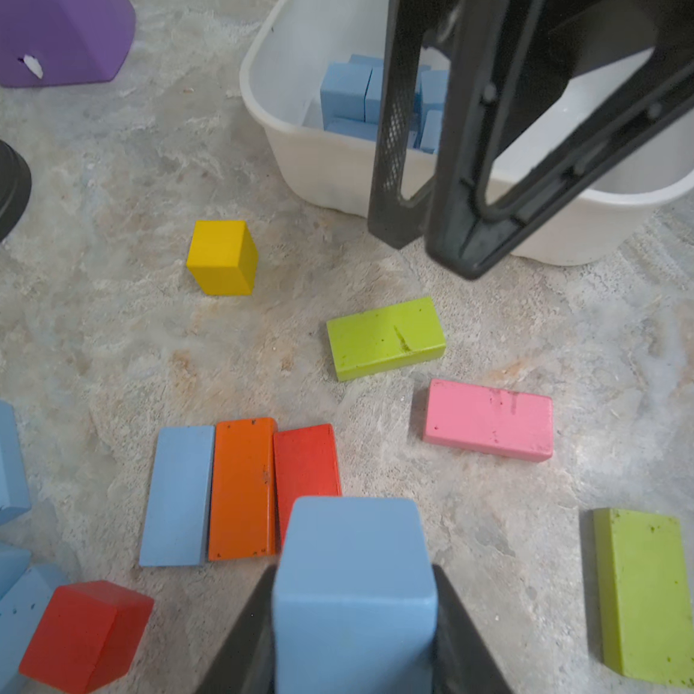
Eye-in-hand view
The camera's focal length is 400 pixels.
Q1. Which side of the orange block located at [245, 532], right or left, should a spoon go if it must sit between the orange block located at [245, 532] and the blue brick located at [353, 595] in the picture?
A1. right

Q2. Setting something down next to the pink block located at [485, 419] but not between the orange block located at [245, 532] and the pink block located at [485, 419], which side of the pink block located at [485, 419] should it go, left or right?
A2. right

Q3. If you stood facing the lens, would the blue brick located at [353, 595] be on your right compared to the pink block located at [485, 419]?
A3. yes

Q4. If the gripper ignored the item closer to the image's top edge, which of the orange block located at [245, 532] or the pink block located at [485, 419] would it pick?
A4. the orange block

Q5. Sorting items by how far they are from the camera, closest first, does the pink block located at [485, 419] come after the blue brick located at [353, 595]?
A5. yes

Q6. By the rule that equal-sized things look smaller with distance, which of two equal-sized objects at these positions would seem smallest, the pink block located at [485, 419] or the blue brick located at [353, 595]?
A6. the pink block

